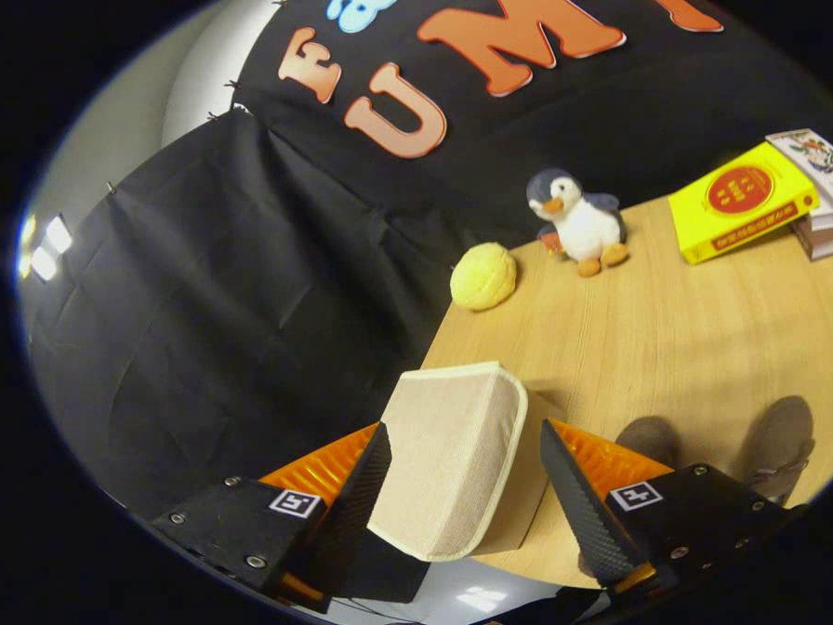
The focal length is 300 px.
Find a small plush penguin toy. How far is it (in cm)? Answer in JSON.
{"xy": [581, 212], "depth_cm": 51.9}
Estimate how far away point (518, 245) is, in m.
0.984
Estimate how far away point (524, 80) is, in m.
0.499
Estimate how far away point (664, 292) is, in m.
0.404
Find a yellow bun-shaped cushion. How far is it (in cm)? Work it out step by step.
Position in the image: (485, 270)
Opposite edges: (451, 276), (515, 276)
Apparent span = 515 - 451 = 64 px
Physical span ≈ 14.7 cm
Distance = focal length * physical span / apparent span = 300 * 14.7 / 64 = 68.9 cm
